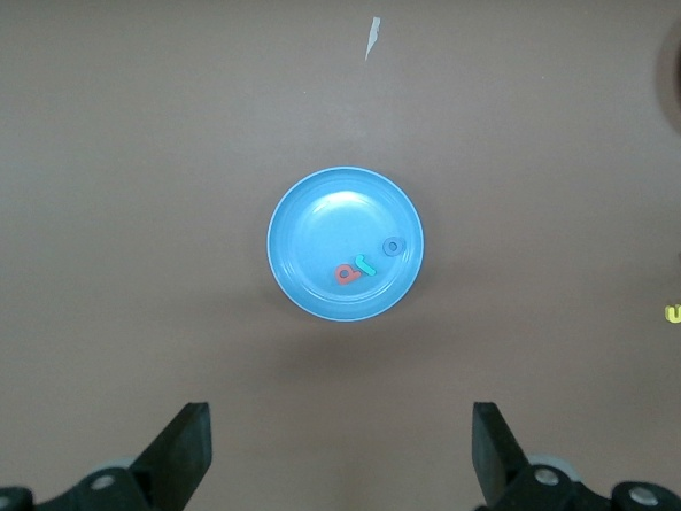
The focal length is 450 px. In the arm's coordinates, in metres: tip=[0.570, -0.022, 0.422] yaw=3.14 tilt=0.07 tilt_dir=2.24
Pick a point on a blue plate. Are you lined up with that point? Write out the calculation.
Blue plate: at (346, 233)
Where the gripper would land: (348, 244)
Error right in the picture ≈ -0.003 m
Error up in the picture ≈ 0.014 m
Picture right, in the arm's axes = (cos(yaw), sin(yaw)) = (cos(3.14), sin(3.14)) = (-1.000, 0.002)
Picture up, in the arm's axes = (-sin(yaw), cos(yaw)) = (-0.002, -1.000)
Move = error right * picture right + error up * picture up = -0.003 * (-1.000, 0.002) + 0.014 * (-0.002, -1.000) = (0.003, -0.014) m
Goal = tip + move = (0.570, -0.022) + (0.003, -0.014) = (0.573, -0.036) m
Length of the move = sqrt(0.003^2 + (-0.014)^2) = 0.014 m
Lined up (within 0.02 m)? 0.014 < 0.02, so yes
